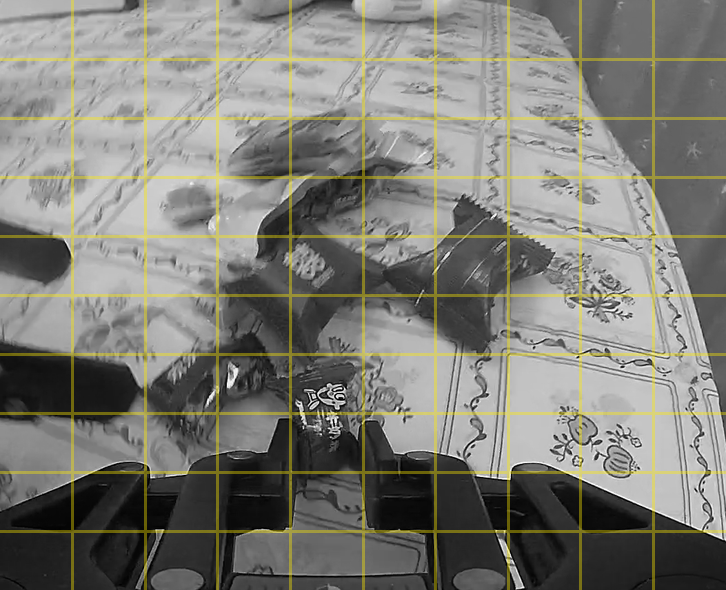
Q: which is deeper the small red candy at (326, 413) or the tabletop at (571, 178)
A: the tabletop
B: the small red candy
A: A
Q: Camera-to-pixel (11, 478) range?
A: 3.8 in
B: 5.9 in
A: B
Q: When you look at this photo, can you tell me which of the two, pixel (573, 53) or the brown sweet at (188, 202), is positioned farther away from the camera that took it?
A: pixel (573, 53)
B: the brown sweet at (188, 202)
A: A
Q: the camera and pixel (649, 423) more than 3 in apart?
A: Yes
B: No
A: A
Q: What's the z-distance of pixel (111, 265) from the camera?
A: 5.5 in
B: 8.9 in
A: B
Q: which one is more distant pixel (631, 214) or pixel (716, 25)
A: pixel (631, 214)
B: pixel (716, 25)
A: B
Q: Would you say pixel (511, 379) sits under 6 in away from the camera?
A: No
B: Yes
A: A
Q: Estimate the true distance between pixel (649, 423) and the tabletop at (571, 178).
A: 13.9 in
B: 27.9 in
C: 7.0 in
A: C
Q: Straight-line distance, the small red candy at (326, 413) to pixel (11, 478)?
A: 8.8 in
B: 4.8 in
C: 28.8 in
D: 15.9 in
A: B
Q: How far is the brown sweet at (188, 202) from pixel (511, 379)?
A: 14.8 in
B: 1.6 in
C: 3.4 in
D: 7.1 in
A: D
